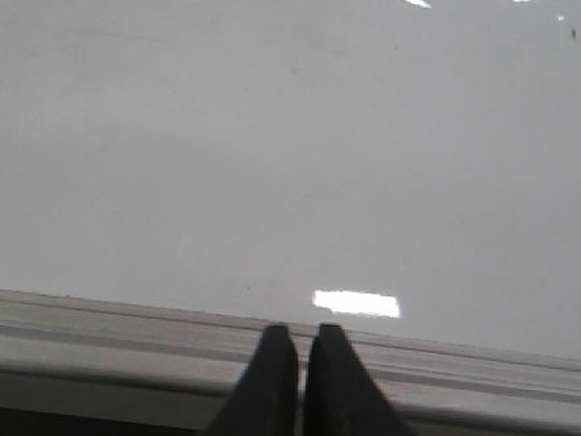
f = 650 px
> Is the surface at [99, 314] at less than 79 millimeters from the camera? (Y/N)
N
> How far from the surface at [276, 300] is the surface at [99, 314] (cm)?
4.8
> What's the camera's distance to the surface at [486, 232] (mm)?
191
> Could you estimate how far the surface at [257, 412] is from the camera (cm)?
8.4
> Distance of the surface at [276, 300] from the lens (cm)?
18.5
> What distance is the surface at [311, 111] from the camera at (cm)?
20.6
